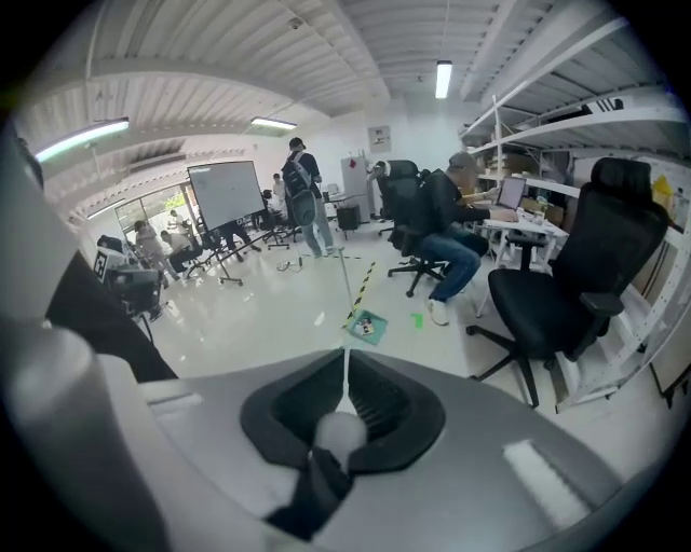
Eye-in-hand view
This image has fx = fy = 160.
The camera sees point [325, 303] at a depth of 155.6 centimetres.
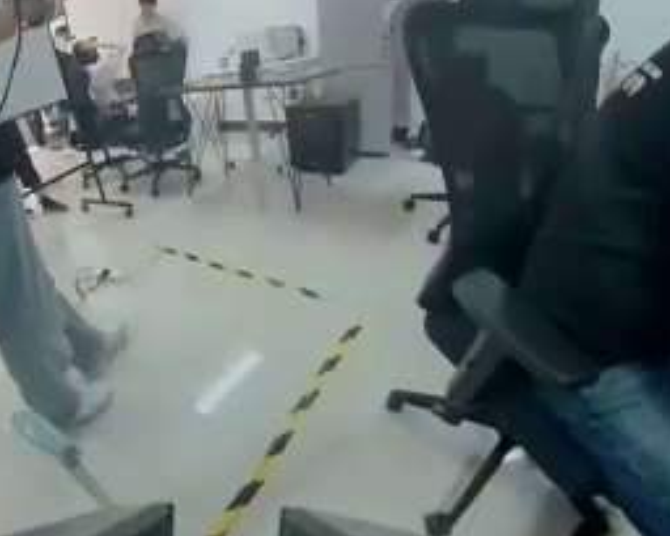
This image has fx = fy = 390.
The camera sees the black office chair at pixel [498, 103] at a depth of 71.8 centimetres.
